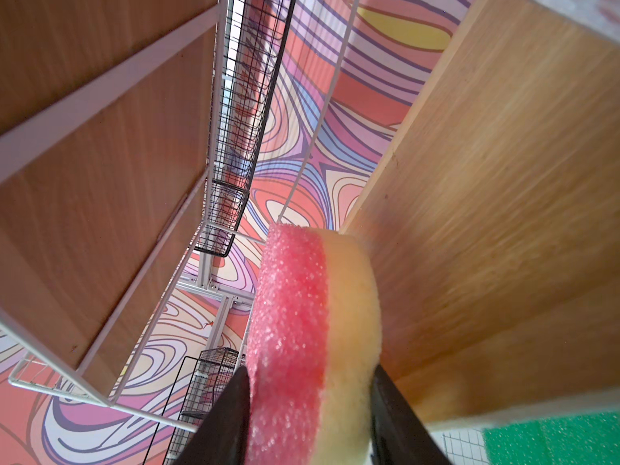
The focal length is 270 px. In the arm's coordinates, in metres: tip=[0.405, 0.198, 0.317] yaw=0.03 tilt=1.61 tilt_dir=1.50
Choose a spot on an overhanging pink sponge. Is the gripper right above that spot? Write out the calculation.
Overhanging pink sponge: at (299, 406)
Going straight down, the gripper lands at: (307, 378)
Error right in the picture: about 0.010 m, ignoring height (the point only appears left of the landing spot because of the viewpoint)
Error up in the picture: about -0.019 m
Picture right, in the arm's axes = (cos(yaw), sin(yaw)) = (cos(0.03), sin(0.03)) = (1.000, 0.030)
Picture up, in the arm's axes = (-sin(yaw), cos(yaw)) = (-0.030, 1.000)
Move = error right * picture right + error up * picture up = 0.010 * (1.000, 0.030) + (-0.019) * (-0.030, 1.000) = (0.011, -0.019) m
Goal = tip + move = (0.405, 0.198) + (0.011, -0.019) = (0.416, 0.179) m
Distance to move = sqrt(0.011^2 + (-0.019)^2) = 0.022 m
Lined up (within 0.02 m)? 0.022 >= 0.02, so no
